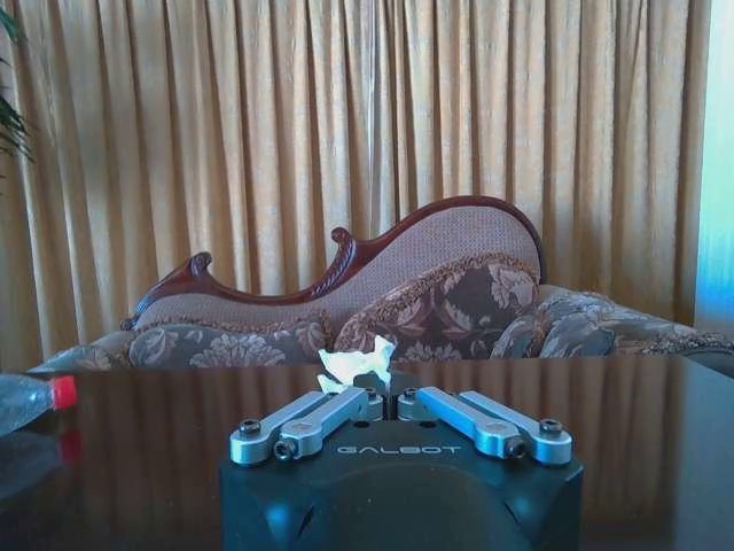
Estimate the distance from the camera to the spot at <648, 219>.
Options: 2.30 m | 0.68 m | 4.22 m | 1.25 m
2.30 m
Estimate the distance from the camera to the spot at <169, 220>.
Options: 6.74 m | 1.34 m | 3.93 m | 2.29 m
2.29 m
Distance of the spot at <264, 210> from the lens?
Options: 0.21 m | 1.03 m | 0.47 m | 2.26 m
2.26 m
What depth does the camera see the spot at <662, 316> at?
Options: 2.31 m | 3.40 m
2.31 m
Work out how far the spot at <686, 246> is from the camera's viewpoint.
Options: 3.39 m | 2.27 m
2.27 m
